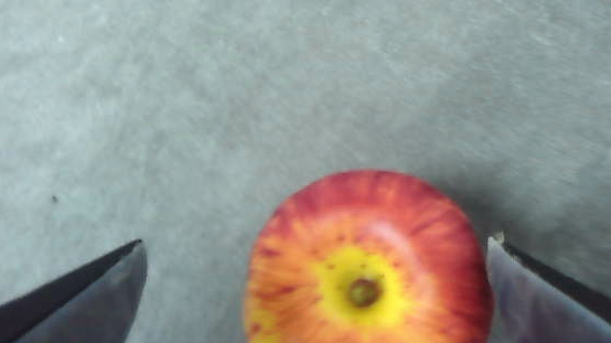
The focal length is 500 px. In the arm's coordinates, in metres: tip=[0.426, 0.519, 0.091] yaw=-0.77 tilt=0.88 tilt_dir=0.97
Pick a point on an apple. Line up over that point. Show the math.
Apple: pixel (366, 291)
Spot straight below the gripper: (323, 253)
Offset right in the image ≈ 0.010 m
Offset up in the image ≈ -0.011 m
Image right, in the arm's axes = (cos(yaw), sin(yaw)) = (cos(-0.77), sin(-0.77)) = (0.718, -0.696)
Image up, in the arm's axes = (-sin(yaw), cos(yaw)) = (0.696, 0.718)
Move = offset right × image right + offset up × image up = 0.010 × (0.718, -0.696) + (-0.011) × (0.696, 0.718) = (0.000, -0.015) m
New position = tip + move = (0.426, 0.519) + (0.000, -0.015) = (0.426, 0.504) m
Distance to move = √(0.000² + (-0.015)²) = 0.015 m
Already lined up (within 0.02 m)? 0.015 < 0.02, so yes
